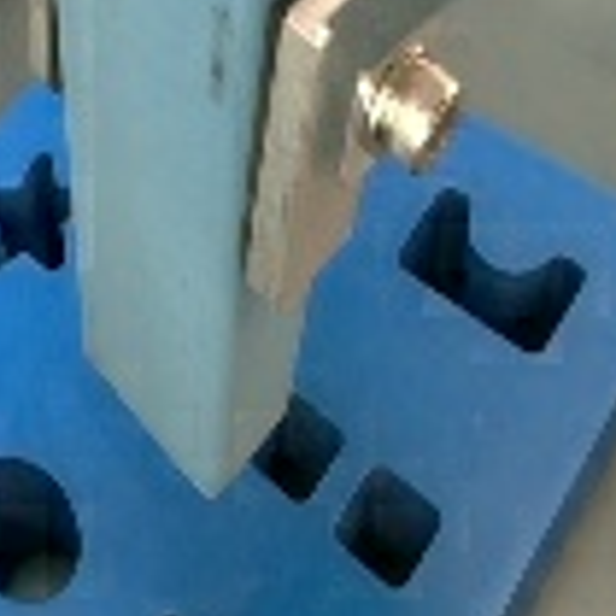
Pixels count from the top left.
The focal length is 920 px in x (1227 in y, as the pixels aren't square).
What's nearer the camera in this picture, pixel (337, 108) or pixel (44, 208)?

pixel (337, 108)

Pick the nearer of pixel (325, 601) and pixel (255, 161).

pixel (255, 161)

